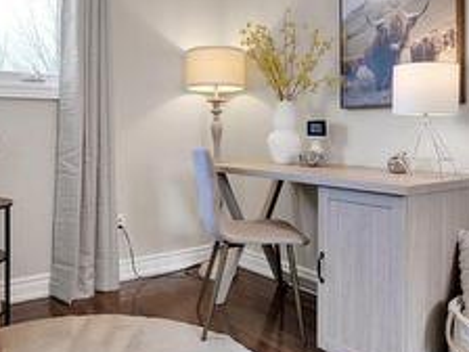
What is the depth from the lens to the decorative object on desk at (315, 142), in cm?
288.7
